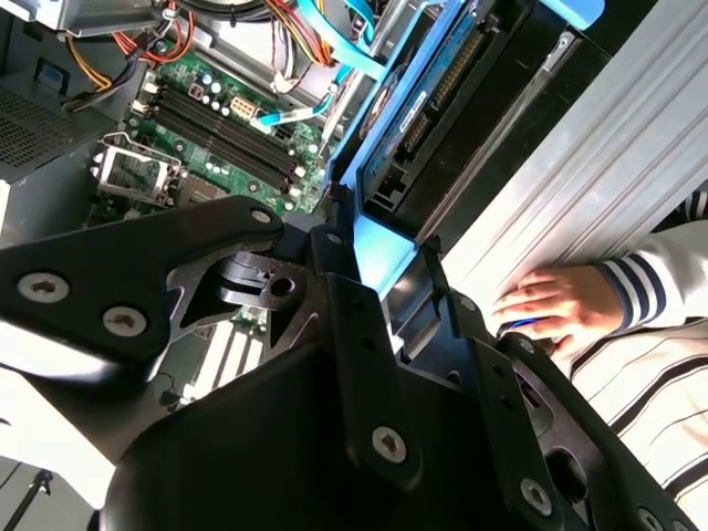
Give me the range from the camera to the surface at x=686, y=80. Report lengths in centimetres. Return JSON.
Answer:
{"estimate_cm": 38.6}
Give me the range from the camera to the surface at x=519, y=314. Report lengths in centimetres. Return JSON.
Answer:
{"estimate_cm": 48.3}
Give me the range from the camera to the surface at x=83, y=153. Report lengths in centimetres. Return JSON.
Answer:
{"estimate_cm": 36.0}
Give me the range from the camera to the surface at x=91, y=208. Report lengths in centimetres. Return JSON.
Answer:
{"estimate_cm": 44.0}
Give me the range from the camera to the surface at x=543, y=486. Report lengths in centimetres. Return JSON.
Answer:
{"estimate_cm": 7.2}
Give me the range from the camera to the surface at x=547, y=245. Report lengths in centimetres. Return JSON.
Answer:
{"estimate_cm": 47.6}
